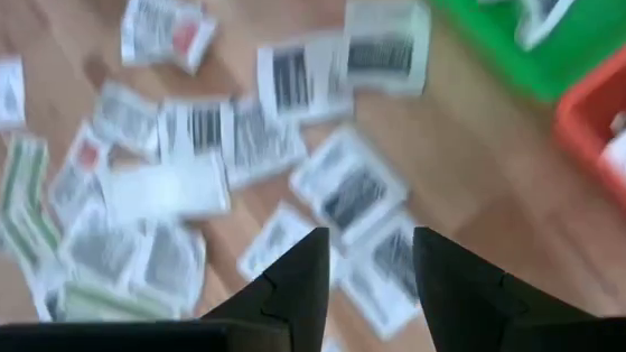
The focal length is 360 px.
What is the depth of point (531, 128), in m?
0.193
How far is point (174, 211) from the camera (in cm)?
23.6
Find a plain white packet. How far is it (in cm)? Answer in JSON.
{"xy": [0, 72], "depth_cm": 27.4}
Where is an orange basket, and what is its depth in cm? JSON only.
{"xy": [624, 98], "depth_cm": 17.4}
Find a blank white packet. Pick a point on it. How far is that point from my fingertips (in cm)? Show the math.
Where the fingertips would meet: pixel (376, 241), depth ~ 10.9 cm
Blank white packet: pixel (388, 17), depth ~ 20.9 cm
Forward = object depth - fingertip depth = 20.9 - 10.9 = 10.0 cm
Right of the fingertips ~ 1.6 cm
Down from the fingertips ~ -11.2 cm
Total distance = sqrt(forward**2 + right**2 + down**2) = sqrt(10.0**2 + 1.6**2 + (-11.2)**2) = 15.1 cm
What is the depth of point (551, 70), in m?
0.190
